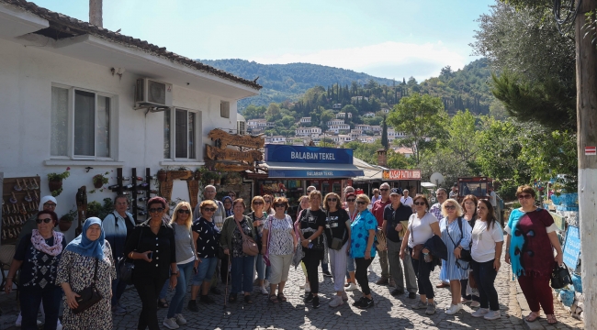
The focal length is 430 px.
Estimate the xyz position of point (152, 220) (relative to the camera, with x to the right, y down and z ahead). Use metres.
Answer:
(-1.69, 0.65, 4.96)

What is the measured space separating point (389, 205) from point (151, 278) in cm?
408

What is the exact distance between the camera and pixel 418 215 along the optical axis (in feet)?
20.7

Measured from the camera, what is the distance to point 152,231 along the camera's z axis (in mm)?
4922

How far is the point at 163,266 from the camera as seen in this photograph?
489 cm

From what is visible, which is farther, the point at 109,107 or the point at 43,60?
the point at 109,107

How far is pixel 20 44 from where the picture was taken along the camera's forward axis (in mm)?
6605

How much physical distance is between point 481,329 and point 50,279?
5177mm

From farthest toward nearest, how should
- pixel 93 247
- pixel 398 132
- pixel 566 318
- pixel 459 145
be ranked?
pixel 459 145
pixel 398 132
pixel 566 318
pixel 93 247

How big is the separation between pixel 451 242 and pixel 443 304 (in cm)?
107

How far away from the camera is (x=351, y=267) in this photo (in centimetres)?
719

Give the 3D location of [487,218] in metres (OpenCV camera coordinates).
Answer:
(2.54, 0.72, 5.73)

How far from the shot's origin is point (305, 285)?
24.2 ft

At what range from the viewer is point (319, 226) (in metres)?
6.39

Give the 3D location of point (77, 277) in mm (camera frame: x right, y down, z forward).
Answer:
(-2155, 1098, 4156)

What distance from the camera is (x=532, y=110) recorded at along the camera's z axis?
29.3 feet

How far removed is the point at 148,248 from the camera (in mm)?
4836

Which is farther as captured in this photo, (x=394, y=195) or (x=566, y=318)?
(x=394, y=195)

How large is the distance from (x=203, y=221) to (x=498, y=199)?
16.0 m

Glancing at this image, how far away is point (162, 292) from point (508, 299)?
5364 millimetres

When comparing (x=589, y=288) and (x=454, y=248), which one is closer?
(x=589, y=288)

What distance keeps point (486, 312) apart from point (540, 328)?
0.75m

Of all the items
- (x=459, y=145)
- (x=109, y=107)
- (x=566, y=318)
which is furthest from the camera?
(x=459, y=145)
